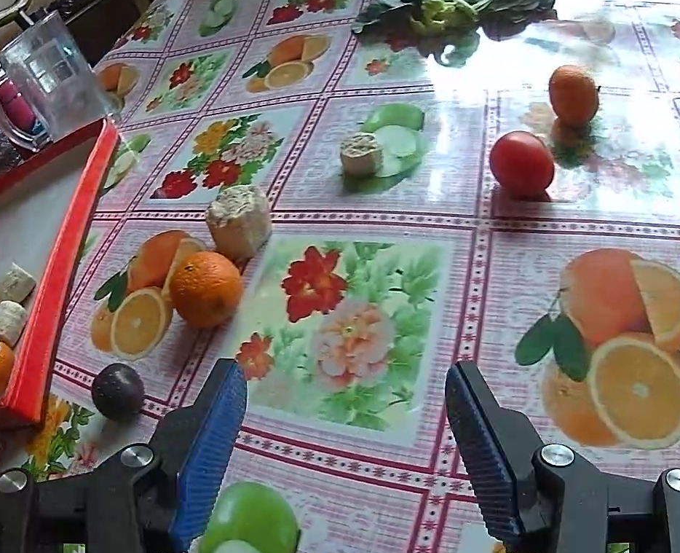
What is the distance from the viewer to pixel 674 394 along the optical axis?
0.13 m

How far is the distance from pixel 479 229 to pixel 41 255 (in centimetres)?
33.0

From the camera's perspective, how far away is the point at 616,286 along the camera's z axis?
0.17 m

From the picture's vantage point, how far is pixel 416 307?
0.19 m

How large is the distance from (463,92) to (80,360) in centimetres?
29.7

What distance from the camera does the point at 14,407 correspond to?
18.8 cm

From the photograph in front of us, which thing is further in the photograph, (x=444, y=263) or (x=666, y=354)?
(x=444, y=263)

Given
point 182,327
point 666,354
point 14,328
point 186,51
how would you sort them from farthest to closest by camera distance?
point 186,51 > point 14,328 > point 182,327 > point 666,354

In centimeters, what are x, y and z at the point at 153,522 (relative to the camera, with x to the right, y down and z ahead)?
(-3.2, 4.3, 6.5)

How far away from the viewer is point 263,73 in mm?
374

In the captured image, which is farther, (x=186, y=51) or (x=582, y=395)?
(x=186, y=51)

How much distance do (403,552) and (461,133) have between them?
22.2 cm

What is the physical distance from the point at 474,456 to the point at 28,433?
0.25 m

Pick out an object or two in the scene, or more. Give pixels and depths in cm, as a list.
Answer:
- pale chunk (241, 221): 22.1 cm
- counter (477, 217): 21.1 cm

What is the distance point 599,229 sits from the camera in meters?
0.18

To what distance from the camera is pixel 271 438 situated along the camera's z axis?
0.17 metres

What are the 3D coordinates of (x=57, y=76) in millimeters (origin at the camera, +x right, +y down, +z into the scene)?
(-281, -194, 348)

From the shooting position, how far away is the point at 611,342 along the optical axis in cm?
15.4
